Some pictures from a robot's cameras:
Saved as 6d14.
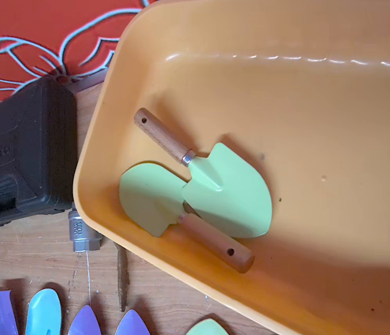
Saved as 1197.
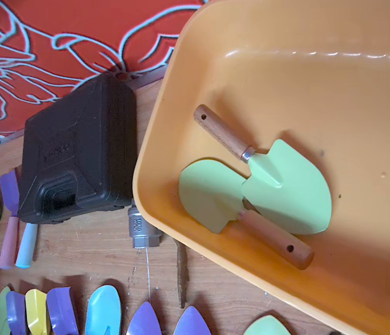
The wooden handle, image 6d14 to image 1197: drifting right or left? right
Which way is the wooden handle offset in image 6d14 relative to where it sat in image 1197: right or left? left
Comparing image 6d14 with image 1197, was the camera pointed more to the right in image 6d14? yes
